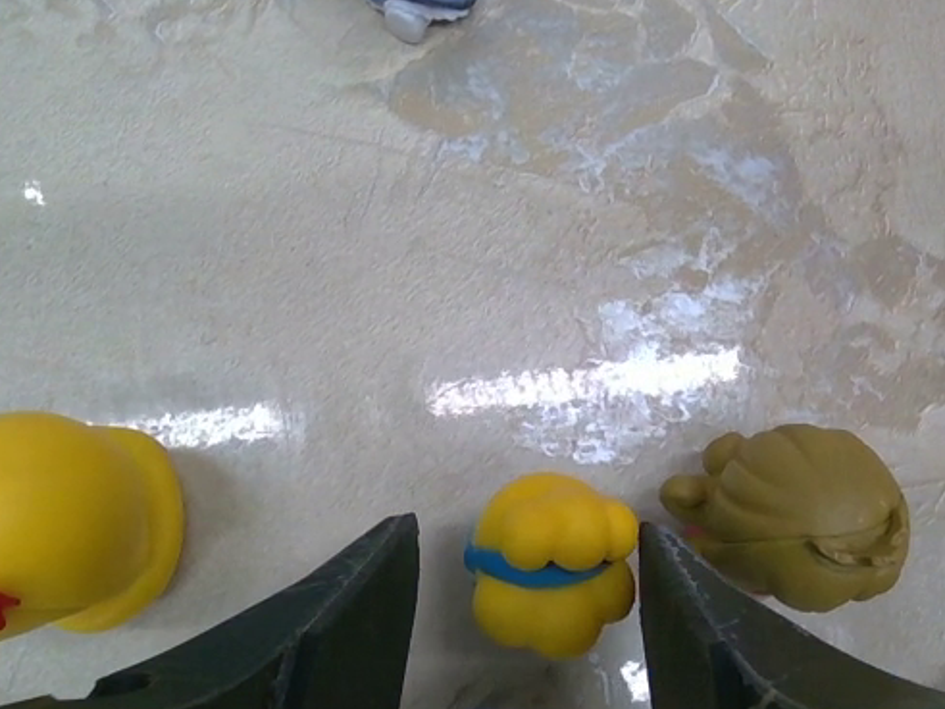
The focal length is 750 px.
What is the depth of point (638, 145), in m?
0.188
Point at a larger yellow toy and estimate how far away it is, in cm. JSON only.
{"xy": [62, 511], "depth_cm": 11.4}
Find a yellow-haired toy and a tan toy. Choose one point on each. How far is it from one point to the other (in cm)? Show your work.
Yellow-haired toy: at (549, 548), depth ~ 12.3 cm
Tan toy: at (797, 511), depth ~ 13.1 cm
Offset in the image plane ~ 4.4 cm
Depth offset = 13.1 - 12.3 = 0.8 cm
Distance = sqrt(offset in the image plane**2 + depth offset**2) = sqrt(4.4**2 + 0.8**2) = 4.5 cm
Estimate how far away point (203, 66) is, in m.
0.174
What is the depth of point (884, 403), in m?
0.189
